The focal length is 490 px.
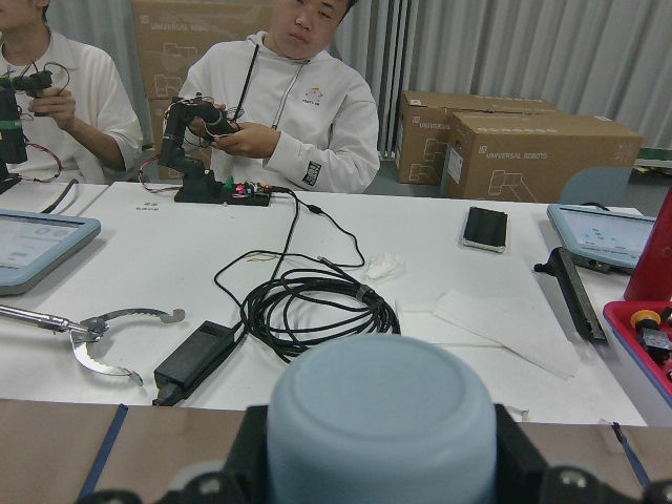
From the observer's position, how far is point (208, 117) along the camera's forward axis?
107.0cm

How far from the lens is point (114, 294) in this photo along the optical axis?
74.0cm

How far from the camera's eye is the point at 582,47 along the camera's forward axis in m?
2.990

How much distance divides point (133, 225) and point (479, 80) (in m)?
2.704

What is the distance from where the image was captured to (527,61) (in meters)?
3.027

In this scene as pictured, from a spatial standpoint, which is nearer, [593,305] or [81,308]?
[81,308]

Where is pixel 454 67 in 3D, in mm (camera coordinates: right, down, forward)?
(719, -1144, 3030)

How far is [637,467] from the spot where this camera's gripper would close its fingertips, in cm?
40.4

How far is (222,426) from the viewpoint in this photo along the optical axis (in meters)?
0.454

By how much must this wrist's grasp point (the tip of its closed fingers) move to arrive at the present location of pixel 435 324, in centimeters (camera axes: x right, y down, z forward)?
(13.0, 4.9, 55.5)

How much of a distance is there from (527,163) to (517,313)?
1.947m

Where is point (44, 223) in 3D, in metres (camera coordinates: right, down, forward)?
(-0.512, -0.050, 0.850)

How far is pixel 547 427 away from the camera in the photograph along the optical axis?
0.471m

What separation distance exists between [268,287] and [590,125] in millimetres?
2481

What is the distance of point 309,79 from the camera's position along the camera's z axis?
1287 millimetres

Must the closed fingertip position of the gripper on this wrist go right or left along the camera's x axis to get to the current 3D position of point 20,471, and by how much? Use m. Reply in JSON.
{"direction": "left", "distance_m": 0.278}

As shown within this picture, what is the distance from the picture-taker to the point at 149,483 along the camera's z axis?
0.404m

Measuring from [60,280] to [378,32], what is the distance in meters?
2.620

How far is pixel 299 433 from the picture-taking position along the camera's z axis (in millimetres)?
114

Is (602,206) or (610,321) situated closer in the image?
(610,321)

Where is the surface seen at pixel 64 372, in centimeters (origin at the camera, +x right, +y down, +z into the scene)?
(-33.8, 14.9, 60.2)

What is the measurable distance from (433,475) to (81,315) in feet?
2.314

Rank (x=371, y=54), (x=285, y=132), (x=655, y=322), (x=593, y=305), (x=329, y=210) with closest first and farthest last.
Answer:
(x=655, y=322), (x=593, y=305), (x=329, y=210), (x=285, y=132), (x=371, y=54)

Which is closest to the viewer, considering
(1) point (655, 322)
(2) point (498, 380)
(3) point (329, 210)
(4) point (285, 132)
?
(2) point (498, 380)

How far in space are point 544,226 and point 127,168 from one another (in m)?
1.143

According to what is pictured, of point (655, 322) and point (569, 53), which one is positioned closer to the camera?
point (655, 322)

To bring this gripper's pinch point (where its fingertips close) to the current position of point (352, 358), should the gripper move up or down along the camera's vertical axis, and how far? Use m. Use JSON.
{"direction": "up", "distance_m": 0.028}
